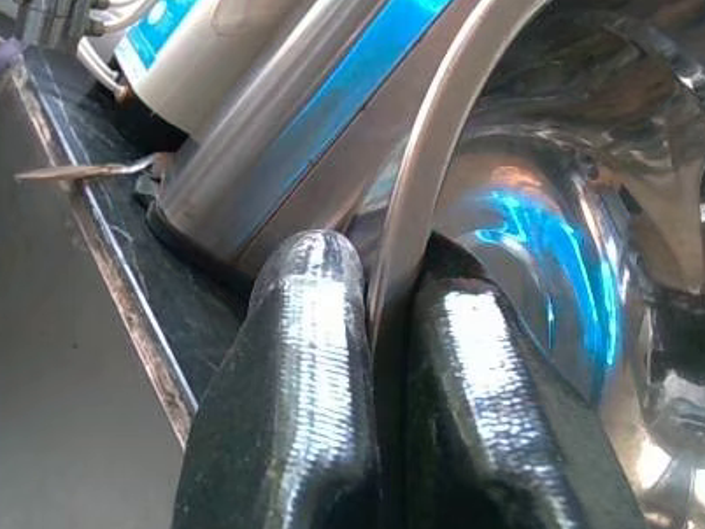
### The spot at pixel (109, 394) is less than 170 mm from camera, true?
no

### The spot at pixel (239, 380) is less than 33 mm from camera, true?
no

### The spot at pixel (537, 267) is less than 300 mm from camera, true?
yes

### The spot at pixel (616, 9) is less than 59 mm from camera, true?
no

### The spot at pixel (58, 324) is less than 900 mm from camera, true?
yes

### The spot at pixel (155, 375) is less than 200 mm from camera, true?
no

